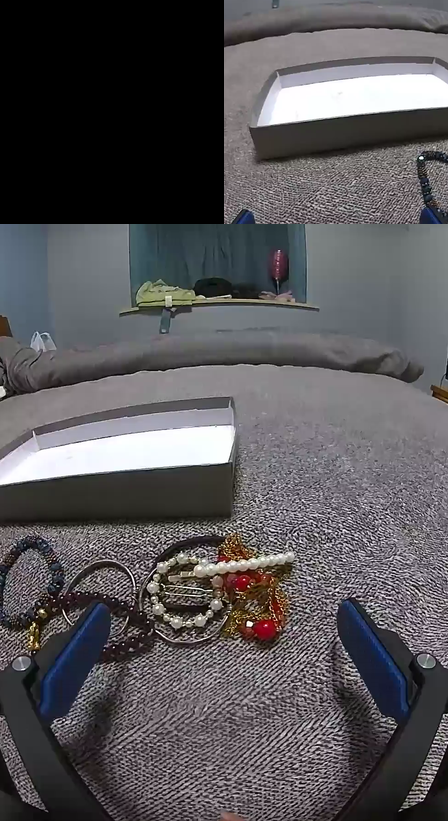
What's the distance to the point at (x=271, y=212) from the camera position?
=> 128 mm
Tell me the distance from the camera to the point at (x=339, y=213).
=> 129 mm
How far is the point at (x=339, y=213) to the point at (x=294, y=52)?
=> 491 mm
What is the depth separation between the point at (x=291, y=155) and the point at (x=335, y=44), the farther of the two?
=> 411 mm
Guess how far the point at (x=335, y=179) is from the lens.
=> 153 mm
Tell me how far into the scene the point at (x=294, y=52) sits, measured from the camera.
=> 543 mm
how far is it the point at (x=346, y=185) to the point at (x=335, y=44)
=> 513 mm
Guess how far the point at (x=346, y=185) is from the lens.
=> 148 mm
